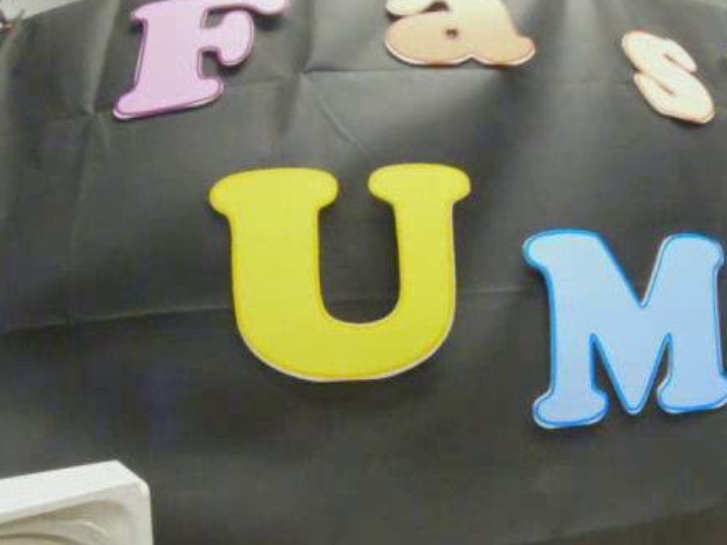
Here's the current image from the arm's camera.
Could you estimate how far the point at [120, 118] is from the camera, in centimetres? That's 78.7 cm.
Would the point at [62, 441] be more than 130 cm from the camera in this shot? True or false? false
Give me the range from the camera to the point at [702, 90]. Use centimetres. About 83.4 cm.
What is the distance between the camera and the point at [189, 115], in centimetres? I'd estimate 78.3 cm.
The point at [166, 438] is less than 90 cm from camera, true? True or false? true
